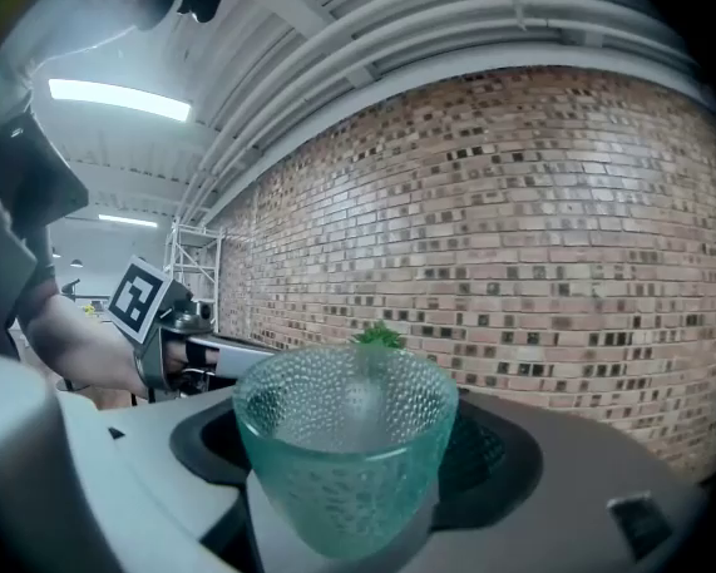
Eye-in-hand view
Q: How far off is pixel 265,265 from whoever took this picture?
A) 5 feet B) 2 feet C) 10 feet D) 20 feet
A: A) 5 feet
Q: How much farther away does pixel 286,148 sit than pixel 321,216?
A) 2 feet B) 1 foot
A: B) 1 foot
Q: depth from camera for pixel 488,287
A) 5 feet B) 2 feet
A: B) 2 feet
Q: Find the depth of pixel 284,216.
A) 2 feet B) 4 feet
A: B) 4 feet
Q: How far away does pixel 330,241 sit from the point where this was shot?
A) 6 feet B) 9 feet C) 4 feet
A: C) 4 feet
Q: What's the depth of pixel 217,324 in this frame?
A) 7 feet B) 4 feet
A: A) 7 feet
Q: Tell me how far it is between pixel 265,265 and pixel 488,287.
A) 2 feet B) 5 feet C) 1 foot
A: B) 5 feet
